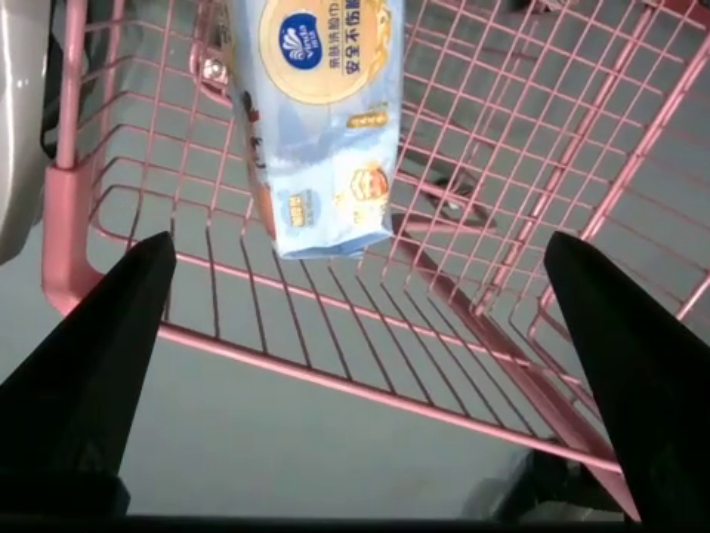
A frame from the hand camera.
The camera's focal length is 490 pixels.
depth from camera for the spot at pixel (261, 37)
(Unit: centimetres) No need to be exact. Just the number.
20
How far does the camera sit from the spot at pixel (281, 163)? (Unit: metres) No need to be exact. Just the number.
0.23
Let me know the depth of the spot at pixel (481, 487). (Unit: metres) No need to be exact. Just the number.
1.59
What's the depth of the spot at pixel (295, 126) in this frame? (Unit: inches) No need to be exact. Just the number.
9
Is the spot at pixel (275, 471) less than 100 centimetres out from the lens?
No.
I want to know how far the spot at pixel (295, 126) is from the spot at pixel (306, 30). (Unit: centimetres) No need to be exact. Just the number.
4
